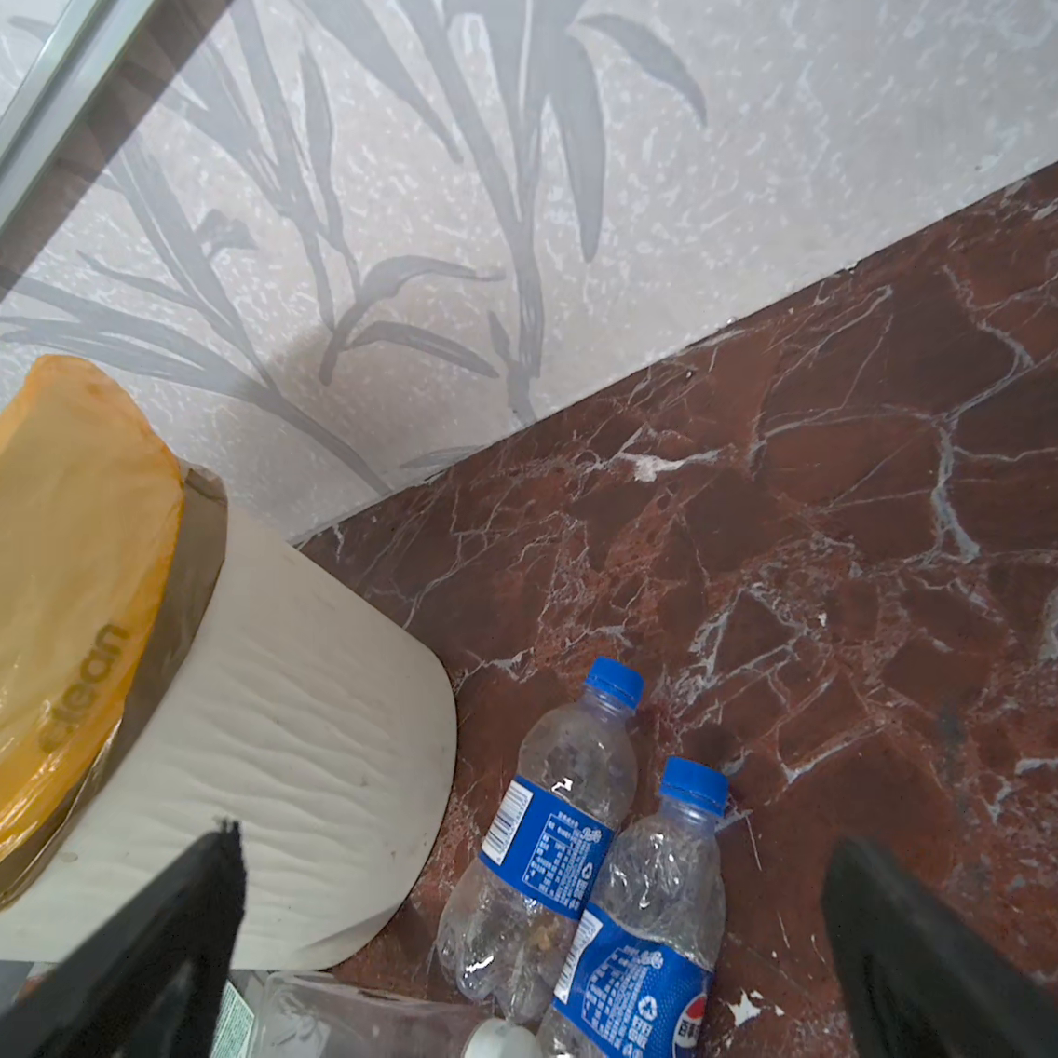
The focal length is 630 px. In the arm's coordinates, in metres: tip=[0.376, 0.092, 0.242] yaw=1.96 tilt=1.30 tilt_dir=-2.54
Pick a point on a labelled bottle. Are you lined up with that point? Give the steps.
Labelled bottle: pixel (513, 908)
Going straight down, the gripper lands at: (902, 1026)
Offset right in the image ≈ -0.137 m
Offset up in the image ≈ 0.046 m
Image right, in the arm's axes = (cos(yaw), sin(yaw)) = (cos(1.96), sin(1.96)) = (-0.379, 0.925)
Image up, in the arm's axes = (-sin(yaw), cos(yaw)) = (-0.925, -0.379)
Move = offset right * image right + offset up * image up = -0.137 * (-0.379, 0.925) + 0.046 * (-0.925, -0.379) = (0.009, -0.144) m
Target = tip + move = (0.376, 0.092) + (0.009, -0.144) = (0.385, -0.052) m
Distance to move = sqrt(0.009^2 + (-0.144)^2) = 0.144 m
Lined up (within 0.02 m)? 0.144 >= 0.02, so no
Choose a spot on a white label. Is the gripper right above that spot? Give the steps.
White label: pixel (501, 834)
Going straight down, the gripper lands at: (902, 1026)
Offset right in the image ≈ -0.140 m
Offset up in the image ≈ 0.075 m
Image right, in the arm's axes = (cos(yaw), sin(yaw)) = (cos(1.96), sin(1.96)) = (-0.379, 0.925)
Image up, in the arm's axes = (-sin(yaw), cos(yaw)) = (-0.925, -0.379)
Move = offset right * image right + offset up * image up = -0.140 * (-0.379, 0.925) + 0.075 * (-0.925, -0.379) = (-0.016, -0.158) m
Target = tip + move = (0.376, 0.092) + (-0.016, -0.158) = (0.360, -0.066) m
Distance to move = sqrt((-0.016)^2 + (-0.158)^2) = 0.159 m
Lined up (within 0.02 m)? 0.159 >= 0.02, so no
